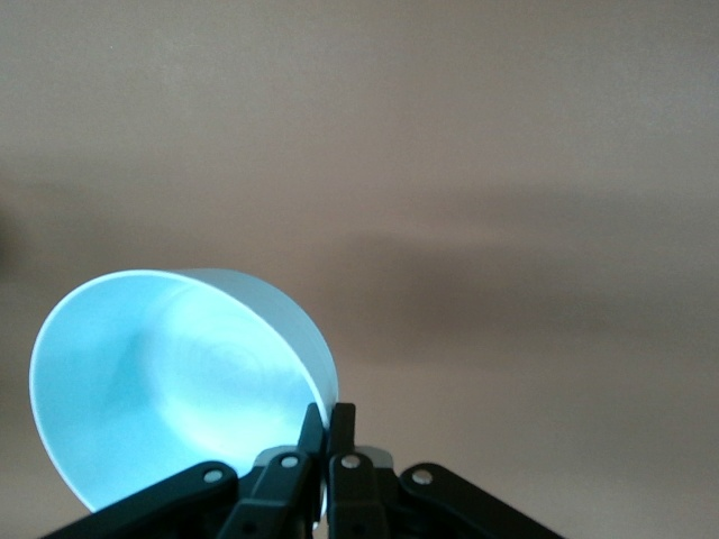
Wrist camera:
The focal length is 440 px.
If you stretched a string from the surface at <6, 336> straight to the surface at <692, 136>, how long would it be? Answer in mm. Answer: The distance is about 667 mm.
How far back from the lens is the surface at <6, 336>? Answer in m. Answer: The depth is 0.447 m.
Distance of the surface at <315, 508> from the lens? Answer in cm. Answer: 12.5 cm.
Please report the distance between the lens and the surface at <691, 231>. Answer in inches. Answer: Around 14.5 in.
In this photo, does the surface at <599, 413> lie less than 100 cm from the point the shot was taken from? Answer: Yes
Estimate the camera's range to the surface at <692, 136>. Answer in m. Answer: 0.346 m or so.
